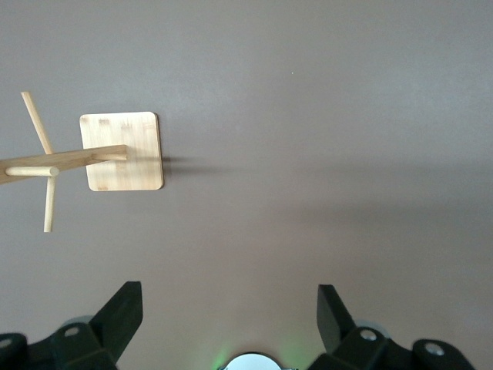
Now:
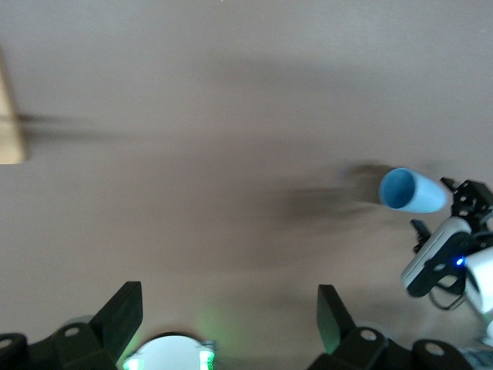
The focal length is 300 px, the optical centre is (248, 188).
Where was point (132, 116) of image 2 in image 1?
[233, 156]
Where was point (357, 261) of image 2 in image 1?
[440, 297]
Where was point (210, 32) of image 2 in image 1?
[288, 95]
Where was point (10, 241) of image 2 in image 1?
[145, 249]
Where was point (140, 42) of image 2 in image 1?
[241, 106]
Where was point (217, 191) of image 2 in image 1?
[295, 215]
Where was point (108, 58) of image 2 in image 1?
[221, 117]
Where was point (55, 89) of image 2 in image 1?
[187, 139]
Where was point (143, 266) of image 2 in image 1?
[234, 280]
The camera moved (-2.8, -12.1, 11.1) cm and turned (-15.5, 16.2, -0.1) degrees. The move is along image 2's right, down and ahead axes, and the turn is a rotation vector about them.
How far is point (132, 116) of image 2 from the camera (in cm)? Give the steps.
Match in image 1: (233, 156)
Lens distortion: small
With the camera's turn undone = (233, 156) rotated by (15.5, -16.2, 0.1) degrees = (140, 64)
Shift in y = 64 - 116 = -52 px
Pixels from centre = 64 - 188 = -124 px
Depth = (focal length · move down - pixels from centre · move ahead) / shift = (300 · (-12.1) - (-124) · 11.1) / (-52) = (-3630 - (-1376.4)) / (-52) = -2253.6 / (-52) = 43.3 cm
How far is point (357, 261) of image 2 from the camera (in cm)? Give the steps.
Match in image 1: (440, 297)
Lens distortion: small
With the camera's turn undone = (440, 297) rotated by (15.5, -16.2, 0.1) degrees = (329, 204)
Shift in y = 204 - 261 = -57 px
Pixels from centre = 204 - 188 = 16 px
Depth = (focal length · move down - pixels from centre · move ahead) / shift = (300 · (-12.1) - 16 · 11.1) / (-57) = (-3630 - 177.6) / (-57) = -3807.6 / (-57) = 66.8 cm
